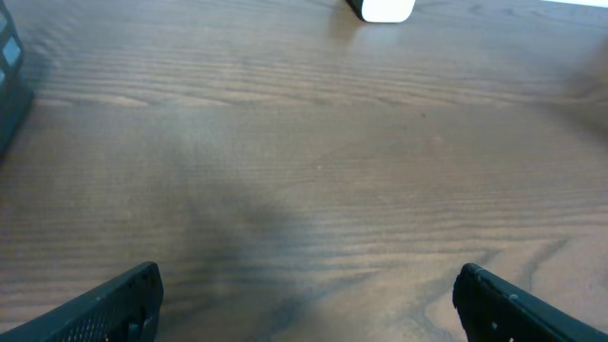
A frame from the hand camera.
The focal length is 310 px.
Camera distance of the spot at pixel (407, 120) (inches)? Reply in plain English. 13.1 inches, roughly.
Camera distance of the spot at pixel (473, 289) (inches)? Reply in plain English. 3.3 inches, roughly.
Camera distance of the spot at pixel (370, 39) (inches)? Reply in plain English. 16.6 inches, roughly.
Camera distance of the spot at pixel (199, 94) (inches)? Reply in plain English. 11.6 inches, roughly.
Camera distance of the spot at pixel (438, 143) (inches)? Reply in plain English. 12.6 inches, roughly.
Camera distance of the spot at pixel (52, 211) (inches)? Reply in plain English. 8.0 inches, roughly.
